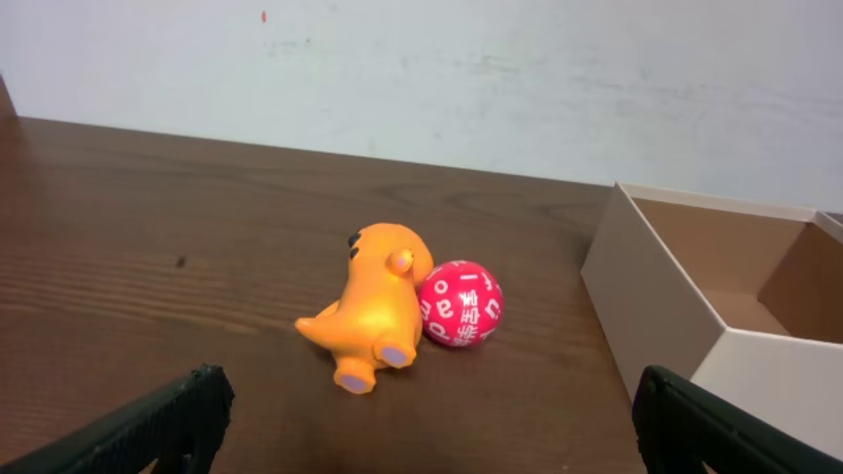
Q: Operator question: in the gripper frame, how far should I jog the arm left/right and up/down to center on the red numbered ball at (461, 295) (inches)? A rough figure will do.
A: Right 1 in / down 4 in
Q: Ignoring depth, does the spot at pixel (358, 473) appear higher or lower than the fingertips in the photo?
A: Lower
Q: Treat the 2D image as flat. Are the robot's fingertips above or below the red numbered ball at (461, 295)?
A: Below
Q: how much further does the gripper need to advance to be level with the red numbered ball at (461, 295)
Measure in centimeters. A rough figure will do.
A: 17 cm
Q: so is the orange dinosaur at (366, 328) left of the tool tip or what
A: Yes
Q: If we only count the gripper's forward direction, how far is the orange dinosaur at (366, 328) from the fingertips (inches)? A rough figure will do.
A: 5 in
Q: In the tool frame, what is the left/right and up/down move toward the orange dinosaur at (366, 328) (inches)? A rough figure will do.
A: Left 1 in / down 3 in
